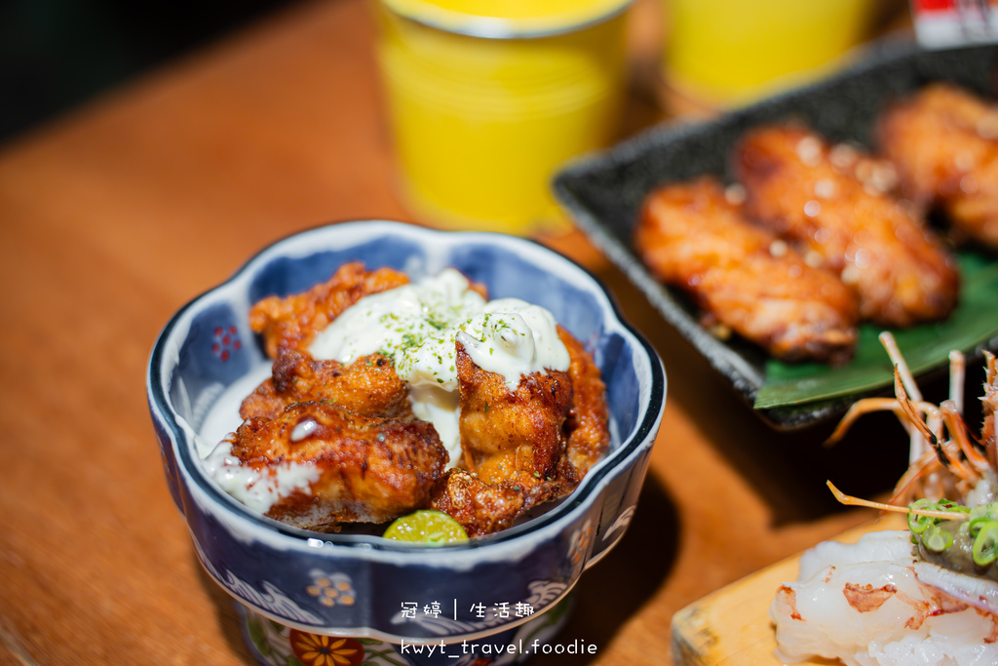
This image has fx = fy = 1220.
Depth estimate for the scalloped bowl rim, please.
The scalloped bowl rim sits about 26.4 cm away.
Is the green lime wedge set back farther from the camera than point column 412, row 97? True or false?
false
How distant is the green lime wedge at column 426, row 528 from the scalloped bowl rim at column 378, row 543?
Estimated: 2.1 cm.
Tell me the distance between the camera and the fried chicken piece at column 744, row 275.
Approximately 41.4 cm.
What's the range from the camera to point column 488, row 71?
Somewhere near 44.0 cm.
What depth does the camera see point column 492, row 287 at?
The depth is 35.1 cm.
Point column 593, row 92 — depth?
Estimated at 46.6 cm.
